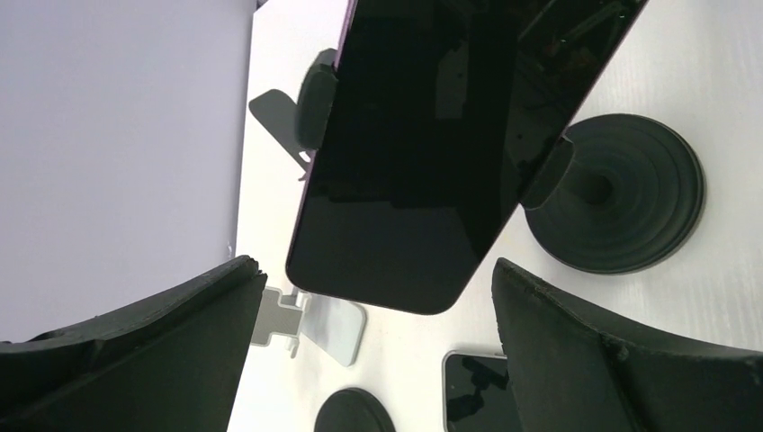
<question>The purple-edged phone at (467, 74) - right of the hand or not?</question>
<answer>yes</answer>
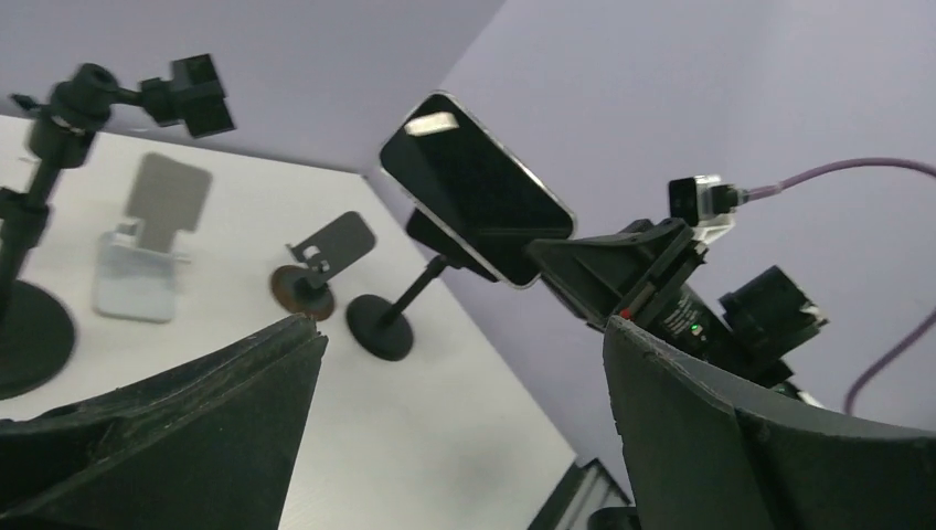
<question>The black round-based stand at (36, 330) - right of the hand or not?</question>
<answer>no</answer>
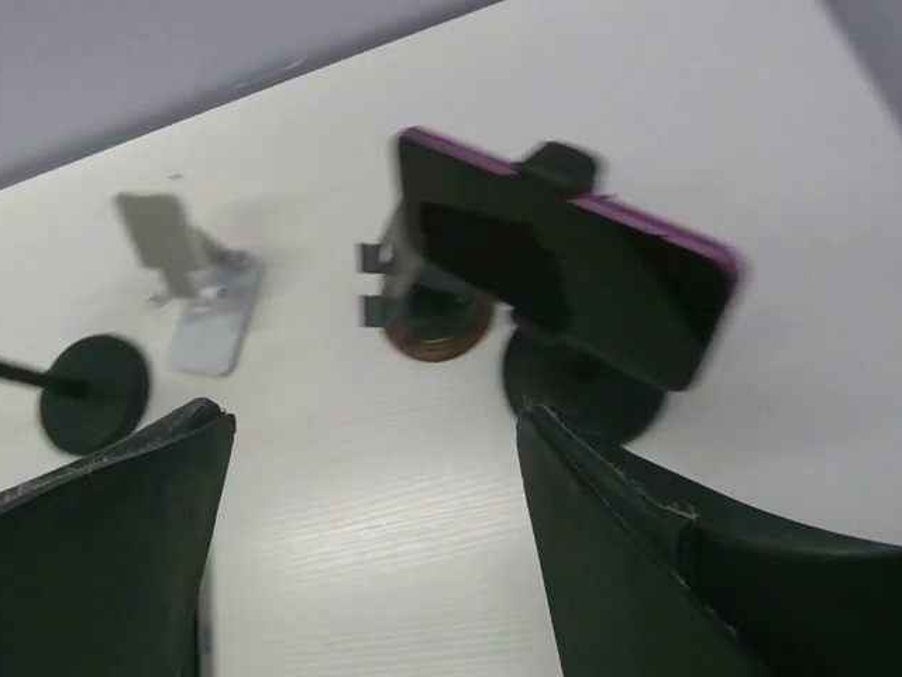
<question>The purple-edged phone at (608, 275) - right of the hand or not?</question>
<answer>yes</answer>
